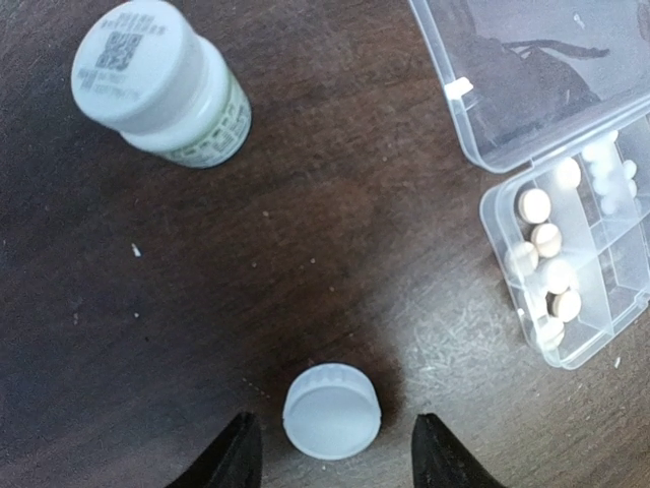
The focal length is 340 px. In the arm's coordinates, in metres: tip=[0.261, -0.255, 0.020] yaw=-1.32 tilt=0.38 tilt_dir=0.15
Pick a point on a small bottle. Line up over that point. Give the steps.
Small bottle: at (154, 81)
Going straight down, the gripper lands at: (337, 431)
Error right in the picture ≈ -0.033 m
Error up in the picture ≈ 0.084 m
Picture right, in the arm's axes = (cos(yaw), sin(yaw)) = (cos(-1.32), sin(-1.32)) = (0.248, -0.969)
Picture up, in the arm's axes = (-sin(yaw), cos(yaw)) = (0.969, 0.248)
Move = error right × picture right + error up × picture up = -0.033 × (0.248, -0.969) + 0.084 × (0.969, 0.248) = (0.073, 0.053) m
Goal = tip + move = (0.261, -0.255) + (0.073, 0.053) = (0.334, -0.202) m
Distance to move = √(0.073² + 0.053²) = 0.090 m
Already lined up (within 0.02 m)? 0.090 ≥ 0.02, so no
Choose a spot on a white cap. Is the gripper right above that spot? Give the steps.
White cap: at (332, 414)
Going straight down, the gripper lands at: (337, 431)
Error right in the picture ≈ -0.001 m
Error up in the picture ≈ 0.007 m
Picture right, in the arm's axes = (cos(yaw), sin(yaw)) = (cos(-1.32), sin(-1.32)) = (0.248, -0.969)
Picture up, in the arm's axes = (-sin(yaw), cos(yaw)) = (0.969, 0.248)
Move = error right × picture right + error up × picture up = -0.001 × (0.248, -0.969) + 0.007 × (0.969, 0.248) = (0.007, 0.003) m
Goal = tip + move = (0.261, -0.255) + (0.007, 0.003) = (0.268, -0.252) m
Distance to move = √(0.007² + 0.003²) = 0.008 m
Lined up (within 0.02 m)? 0.008 < 0.02, so yes
